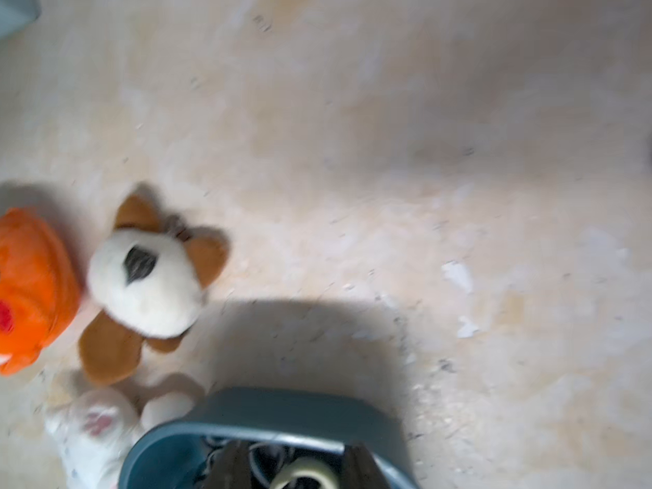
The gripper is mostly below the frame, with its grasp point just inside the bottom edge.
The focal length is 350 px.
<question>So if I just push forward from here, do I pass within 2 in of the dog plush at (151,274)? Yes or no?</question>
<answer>No</answer>
